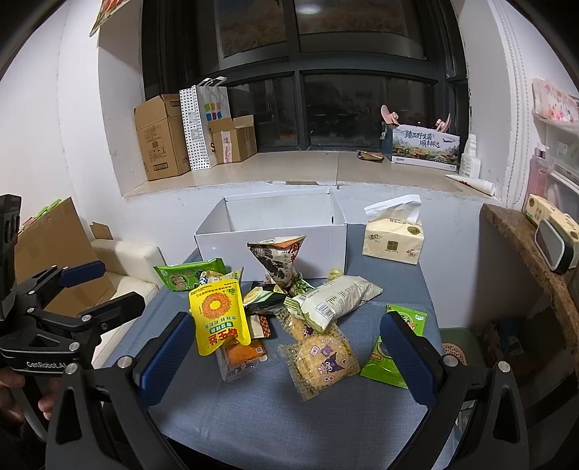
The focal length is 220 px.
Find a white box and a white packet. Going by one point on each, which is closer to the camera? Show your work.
White box: at (244, 219), depth ≈ 60.4 cm
White packet: at (336, 297), depth ≈ 30.0 cm
Compare the depths: 30.0 < 60.4
Answer: white packet
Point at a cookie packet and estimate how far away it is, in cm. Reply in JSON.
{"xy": [187, 276], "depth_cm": 42.1}
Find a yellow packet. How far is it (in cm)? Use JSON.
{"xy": [218, 312], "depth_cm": 30.9}
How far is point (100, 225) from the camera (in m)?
0.950
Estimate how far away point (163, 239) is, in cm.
85.7
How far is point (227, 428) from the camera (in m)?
0.213
